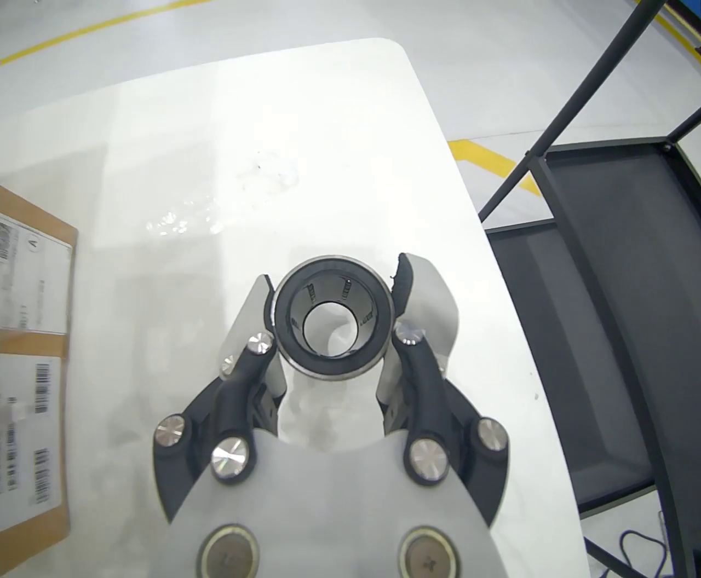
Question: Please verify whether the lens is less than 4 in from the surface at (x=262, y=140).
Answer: No

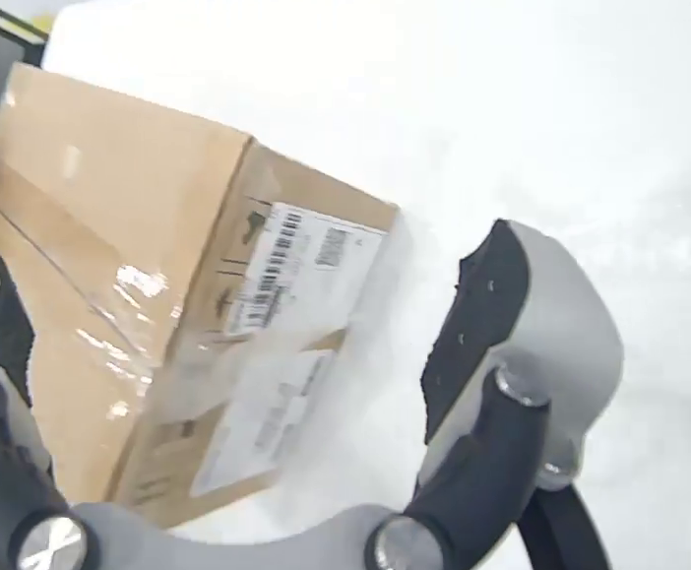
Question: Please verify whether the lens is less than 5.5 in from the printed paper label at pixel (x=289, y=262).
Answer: No

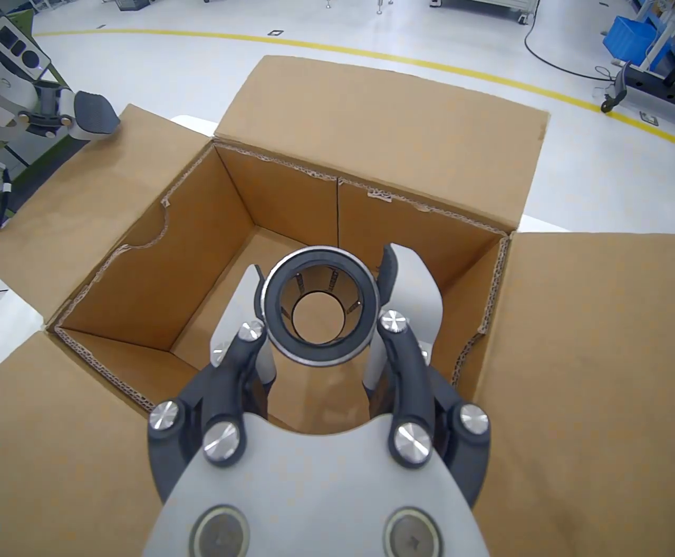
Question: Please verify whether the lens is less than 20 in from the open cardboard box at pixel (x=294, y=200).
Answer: Yes

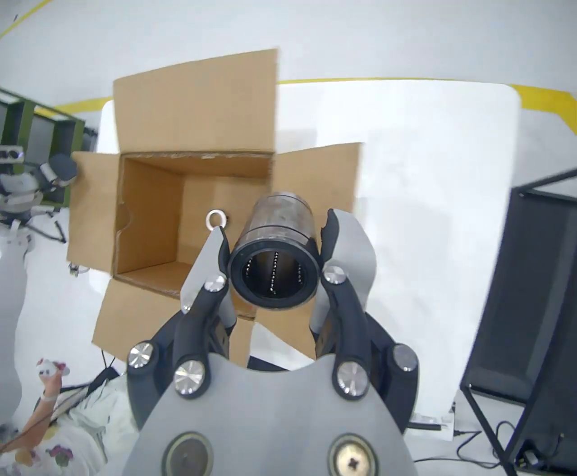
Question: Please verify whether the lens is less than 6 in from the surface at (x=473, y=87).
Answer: No

